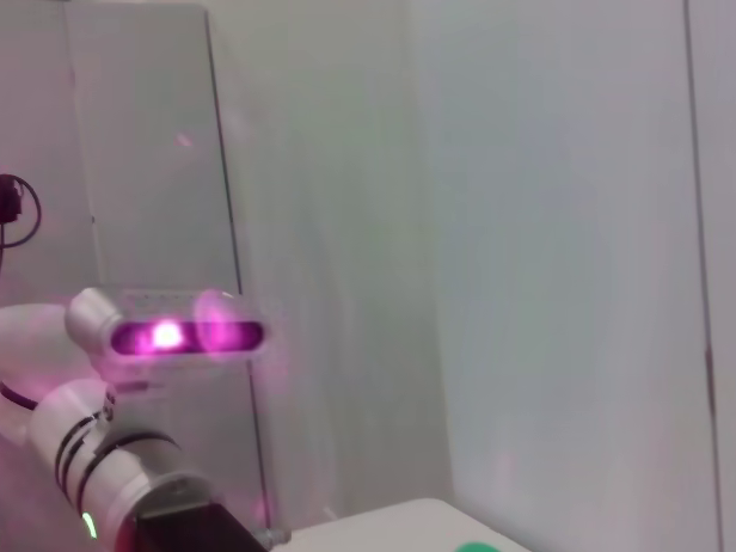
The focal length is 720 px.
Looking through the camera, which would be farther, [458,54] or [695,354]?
[458,54]

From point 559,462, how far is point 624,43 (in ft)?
1.253

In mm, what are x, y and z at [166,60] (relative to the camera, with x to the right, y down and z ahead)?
(-582, -624, 2118)

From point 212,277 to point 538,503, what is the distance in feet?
5.237

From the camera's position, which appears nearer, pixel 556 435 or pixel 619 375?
pixel 619 375

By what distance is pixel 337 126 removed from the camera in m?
1.461

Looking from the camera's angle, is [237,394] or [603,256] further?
[237,394]

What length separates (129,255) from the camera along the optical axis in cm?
209.7

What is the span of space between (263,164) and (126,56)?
565mm

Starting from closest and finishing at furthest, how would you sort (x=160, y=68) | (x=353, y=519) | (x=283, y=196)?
1. (x=353, y=519)
2. (x=283, y=196)
3. (x=160, y=68)

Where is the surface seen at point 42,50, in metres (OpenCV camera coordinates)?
(-0.887, -0.614, 2.003)

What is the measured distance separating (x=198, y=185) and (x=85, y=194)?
1.021ft

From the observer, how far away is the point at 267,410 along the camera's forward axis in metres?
2.124

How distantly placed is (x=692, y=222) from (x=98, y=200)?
1.836 meters

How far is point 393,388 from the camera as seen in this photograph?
1.334m

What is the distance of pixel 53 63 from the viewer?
6.598ft

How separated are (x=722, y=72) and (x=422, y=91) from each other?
0.412 meters

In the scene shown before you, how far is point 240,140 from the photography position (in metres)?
2.046

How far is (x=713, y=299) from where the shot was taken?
51.4cm

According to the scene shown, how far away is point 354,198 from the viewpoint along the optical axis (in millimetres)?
1420

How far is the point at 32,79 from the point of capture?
1.992 m

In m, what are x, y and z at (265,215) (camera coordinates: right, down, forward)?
(-0.271, -0.160, 1.923)

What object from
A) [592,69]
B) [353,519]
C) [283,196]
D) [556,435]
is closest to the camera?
[592,69]
